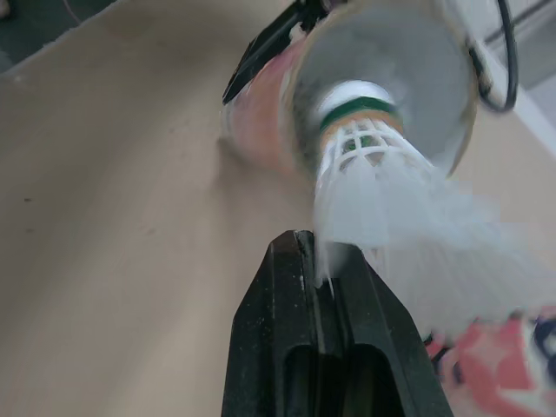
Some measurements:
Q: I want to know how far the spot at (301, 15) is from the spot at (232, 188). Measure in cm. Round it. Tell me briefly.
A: Estimated: 11cm.
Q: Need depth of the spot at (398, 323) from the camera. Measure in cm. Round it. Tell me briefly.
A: Close to 6cm.
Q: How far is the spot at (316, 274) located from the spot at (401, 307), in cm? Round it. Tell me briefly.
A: 2cm
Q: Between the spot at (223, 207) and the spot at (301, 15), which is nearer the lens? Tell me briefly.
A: The spot at (301, 15) is closer.
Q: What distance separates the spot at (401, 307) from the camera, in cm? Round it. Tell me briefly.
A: Estimated at 7cm.
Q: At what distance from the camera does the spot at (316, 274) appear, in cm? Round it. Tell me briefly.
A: It's roughly 7cm from the lens.
